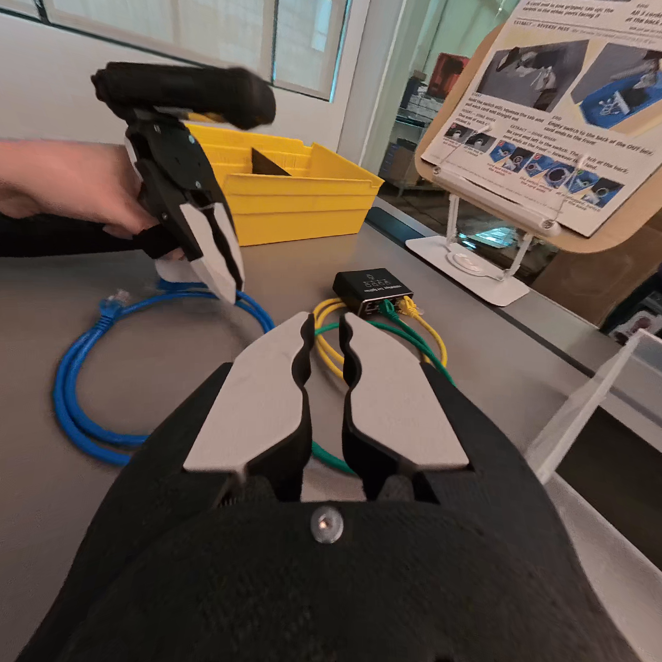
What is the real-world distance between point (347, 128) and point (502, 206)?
3516 millimetres

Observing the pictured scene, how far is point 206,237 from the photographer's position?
0.765ft

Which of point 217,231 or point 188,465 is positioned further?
point 217,231

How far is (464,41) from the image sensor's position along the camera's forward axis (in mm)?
3602

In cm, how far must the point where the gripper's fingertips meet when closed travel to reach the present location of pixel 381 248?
42.3

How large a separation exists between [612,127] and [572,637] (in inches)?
20.59

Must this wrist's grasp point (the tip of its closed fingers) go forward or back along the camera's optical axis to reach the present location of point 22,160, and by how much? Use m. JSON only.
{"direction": "forward", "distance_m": 0.043}

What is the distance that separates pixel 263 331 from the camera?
274mm

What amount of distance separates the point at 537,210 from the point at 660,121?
0.441 ft

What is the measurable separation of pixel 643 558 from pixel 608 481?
0.058m

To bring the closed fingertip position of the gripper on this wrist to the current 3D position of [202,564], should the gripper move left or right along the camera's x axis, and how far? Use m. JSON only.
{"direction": "left", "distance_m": 0.020}

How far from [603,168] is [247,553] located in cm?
52.2

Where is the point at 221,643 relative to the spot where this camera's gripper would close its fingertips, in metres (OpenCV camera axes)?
(-0.013, 0.049, -0.107)

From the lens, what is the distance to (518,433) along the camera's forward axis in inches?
10.90

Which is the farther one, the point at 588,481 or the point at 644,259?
the point at 644,259

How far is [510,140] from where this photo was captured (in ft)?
1.335

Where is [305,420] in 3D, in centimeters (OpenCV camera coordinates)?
(-0.7, 2.4, 7.6)

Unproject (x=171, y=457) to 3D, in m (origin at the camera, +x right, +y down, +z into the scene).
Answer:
(-0.038, 0.030, 0.066)

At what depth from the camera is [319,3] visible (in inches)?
96.26

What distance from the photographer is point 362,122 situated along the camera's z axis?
119.04 inches

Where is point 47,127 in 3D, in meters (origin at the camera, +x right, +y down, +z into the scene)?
(-1.926, -1.385, 1.886)

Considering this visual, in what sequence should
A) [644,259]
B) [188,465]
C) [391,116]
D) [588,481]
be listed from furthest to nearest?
[391,116], [644,259], [588,481], [188,465]

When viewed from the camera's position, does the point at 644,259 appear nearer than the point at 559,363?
No

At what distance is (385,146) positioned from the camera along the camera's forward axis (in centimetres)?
330.2

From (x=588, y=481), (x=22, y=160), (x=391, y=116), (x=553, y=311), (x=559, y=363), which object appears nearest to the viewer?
(x=22, y=160)

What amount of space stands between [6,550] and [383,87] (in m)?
4.021

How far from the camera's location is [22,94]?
1745 mm
